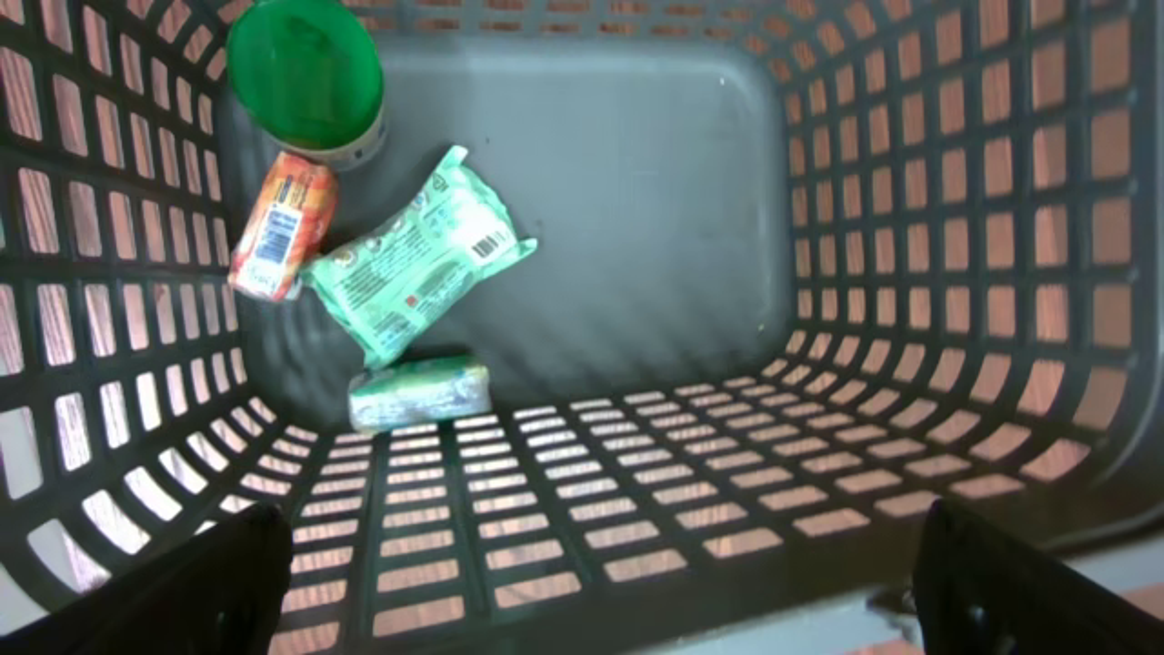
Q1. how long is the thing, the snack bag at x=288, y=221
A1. About 0.072 metres

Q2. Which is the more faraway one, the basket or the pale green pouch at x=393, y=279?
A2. The basket

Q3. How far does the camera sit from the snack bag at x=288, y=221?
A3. About 0.297 metres

